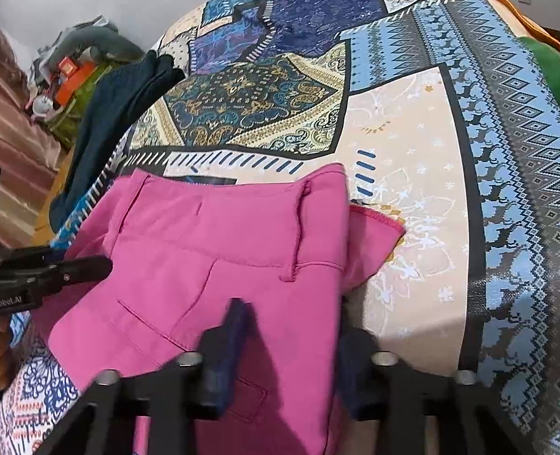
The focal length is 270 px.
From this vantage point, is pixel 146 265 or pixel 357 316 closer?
pixel 357 316

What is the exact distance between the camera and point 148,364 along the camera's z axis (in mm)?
119

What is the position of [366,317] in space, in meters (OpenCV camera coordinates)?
(0.036, 0.037, 0.106)

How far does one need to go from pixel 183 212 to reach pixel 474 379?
0.177 metres

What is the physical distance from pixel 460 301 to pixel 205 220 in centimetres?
14.0

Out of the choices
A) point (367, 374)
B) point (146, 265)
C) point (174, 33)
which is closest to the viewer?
point (367, 374)

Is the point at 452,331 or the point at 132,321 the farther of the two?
the point at 132,321

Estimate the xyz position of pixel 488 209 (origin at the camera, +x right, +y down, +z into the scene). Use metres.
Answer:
(0.099, -0.010, 0.102)

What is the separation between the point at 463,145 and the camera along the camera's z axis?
135mm

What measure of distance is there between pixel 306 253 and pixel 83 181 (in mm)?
299

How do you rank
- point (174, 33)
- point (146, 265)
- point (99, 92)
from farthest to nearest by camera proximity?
point (174, 33) > point (99, 92) > point (146, 265)

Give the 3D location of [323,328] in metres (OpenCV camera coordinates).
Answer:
(0.017, 0.038, 0.098)

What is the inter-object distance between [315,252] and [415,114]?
0.437 feet

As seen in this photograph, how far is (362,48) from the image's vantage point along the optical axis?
24.6 cm

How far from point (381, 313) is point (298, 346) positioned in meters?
0.036

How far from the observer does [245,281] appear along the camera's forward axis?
0.423ft

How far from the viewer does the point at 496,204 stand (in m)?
0.102

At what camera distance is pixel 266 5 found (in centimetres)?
38.8

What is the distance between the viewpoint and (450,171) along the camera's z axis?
13.2 cm

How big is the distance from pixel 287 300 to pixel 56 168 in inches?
77.52

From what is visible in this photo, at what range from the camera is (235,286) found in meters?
0.129

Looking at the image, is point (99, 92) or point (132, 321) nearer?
point (132, 321)

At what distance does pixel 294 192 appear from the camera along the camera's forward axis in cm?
14.3
